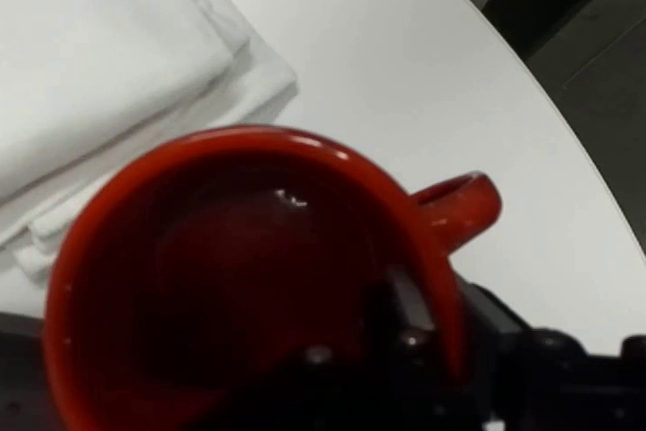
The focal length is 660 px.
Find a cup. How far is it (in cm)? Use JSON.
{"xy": [229, 248], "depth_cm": 20.1}
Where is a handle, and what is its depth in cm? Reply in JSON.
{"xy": [459, 203], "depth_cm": 17.3}
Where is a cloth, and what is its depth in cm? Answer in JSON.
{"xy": [3, 33], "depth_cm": 26.5}
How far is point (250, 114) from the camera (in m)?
0.29
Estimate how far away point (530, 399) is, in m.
0.11
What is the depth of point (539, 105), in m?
0.29
